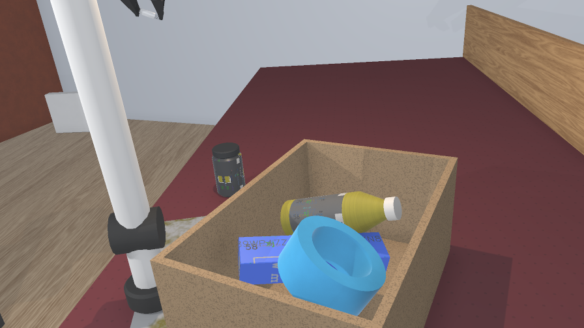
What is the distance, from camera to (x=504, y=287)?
2.144 feet

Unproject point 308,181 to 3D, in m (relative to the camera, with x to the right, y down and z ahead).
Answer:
(0.030, 0.031, 0.803)

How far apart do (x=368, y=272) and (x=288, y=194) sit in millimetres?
274

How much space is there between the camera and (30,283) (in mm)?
1739

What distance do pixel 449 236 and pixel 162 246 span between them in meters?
0.443

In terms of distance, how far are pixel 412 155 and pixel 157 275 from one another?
0.416m

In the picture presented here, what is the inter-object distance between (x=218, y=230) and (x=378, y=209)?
8.18 inches

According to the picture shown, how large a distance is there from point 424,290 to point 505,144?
0.717 metres

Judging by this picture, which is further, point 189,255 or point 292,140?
point 292,140

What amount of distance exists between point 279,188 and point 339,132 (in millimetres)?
617

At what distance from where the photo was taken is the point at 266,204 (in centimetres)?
67.9

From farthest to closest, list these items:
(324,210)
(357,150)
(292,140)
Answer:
1. (292,140)
2. (357,150)
3. (324,210)

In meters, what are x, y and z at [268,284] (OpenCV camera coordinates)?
(-0.037, 0.188, 0.690)

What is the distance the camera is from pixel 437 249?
60.9 cm

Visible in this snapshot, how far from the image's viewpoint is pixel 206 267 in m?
0.563

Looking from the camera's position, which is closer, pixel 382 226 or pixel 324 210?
pixel 324 210

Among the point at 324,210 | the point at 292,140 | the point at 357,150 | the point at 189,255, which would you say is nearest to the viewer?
the point at 189,255

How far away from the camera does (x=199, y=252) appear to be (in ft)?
1.790

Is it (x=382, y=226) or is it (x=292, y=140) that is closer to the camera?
(x=382, y=226)

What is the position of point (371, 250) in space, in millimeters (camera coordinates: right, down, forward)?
(93, 101, 517)

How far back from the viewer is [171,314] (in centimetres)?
50.9

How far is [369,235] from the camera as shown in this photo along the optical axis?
597 mm

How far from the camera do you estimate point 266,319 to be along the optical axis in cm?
43.2
